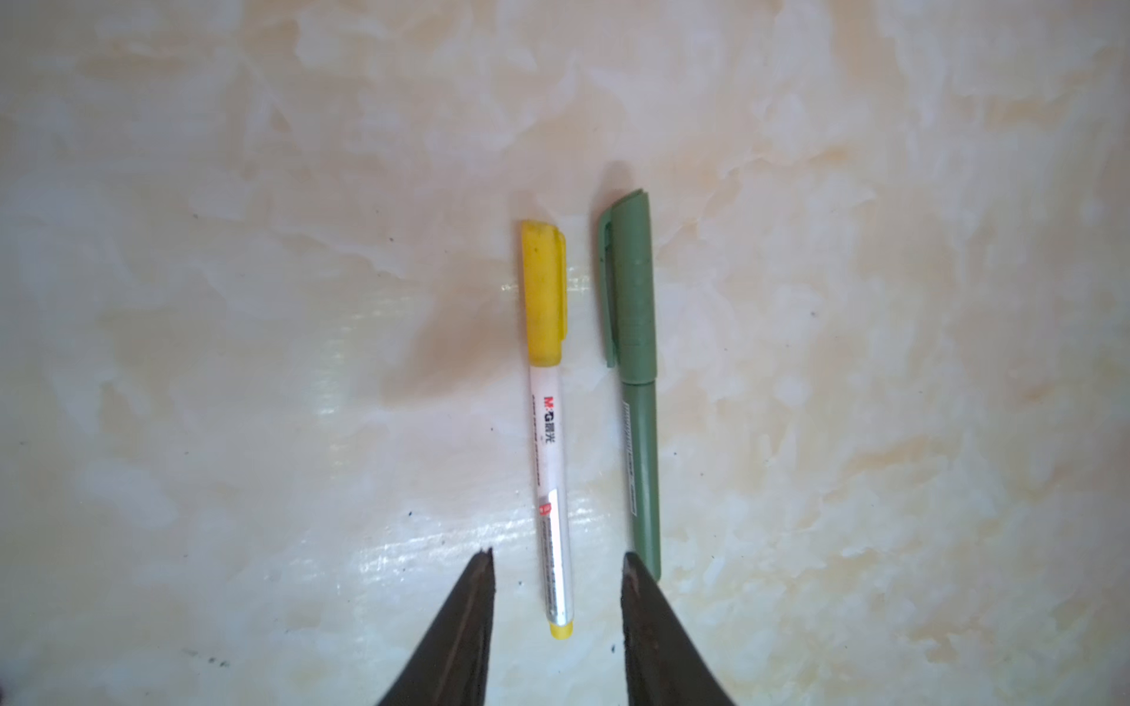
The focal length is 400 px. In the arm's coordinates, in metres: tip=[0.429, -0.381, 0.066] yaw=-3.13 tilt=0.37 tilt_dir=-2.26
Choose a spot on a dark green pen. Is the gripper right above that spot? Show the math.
Dark green pen: at (625, 222)
Going straight down, the gripper lands at: (517, 470)
Offset right in the picture ≈ 0.033 m
Offset up in the picture ≈ 0.080 m
Picture right, in the arm's axes = (cos(yaw), sin(yaw)) = (cos(-3.13), sin(-3.13)) = (-1.000, -0.012)
Picture up, in the arm's axes = (-sin(yaw), cos(yaw)) = (0.012, -1.000)
Move = offset right × picture right + offset up × picture up = 0.033 × (-1.000, -0.012) + 0.080 × (0.012, -1.000) = (-0.032, -0.080) m
Goal = tip + move = (0.429, -0.381) + (-0.032, -0.080) = (0.397, -0.461) m
Length of the move = √((-0.032)² + (-0.080)²) = 0.086 m
Lined up (within 0.02 m)? 0.086 ≥ 0.02, so no
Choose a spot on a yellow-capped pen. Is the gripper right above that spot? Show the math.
Yellow-capped pen: at (543, 241)
Going straight down, the gripper lands at: (517, 470)
Offset right in the picture ≈ 0.007 m
Offset up in the picture ≈ 0.074 m
Picture right, in the arm's axes = (cos(yaw), sin(yaw)) = (cos(-3.13), sin(-3.13)) = (-1.000, -0.012)
Picture up, in the arm's axes = (-sin(yaw), cos(yaw)) = (0.012, -1.000)
Move = offset right × picture right + offset up × picture up = 0.007 × (-1.000, -0.012) + 0.074 × (0.012, -1.000) = (-0.006, -0.074) m
Goal = tip + move = (0.429, -0.381) + (-0.006, -0.074) = (0.423, -0.455) m
Length of the move = √((-0.006)² + (-0.074)²) = 0.074 m
Lined up (within 0.02 m)? 0.074 ≥ 0.02, so no
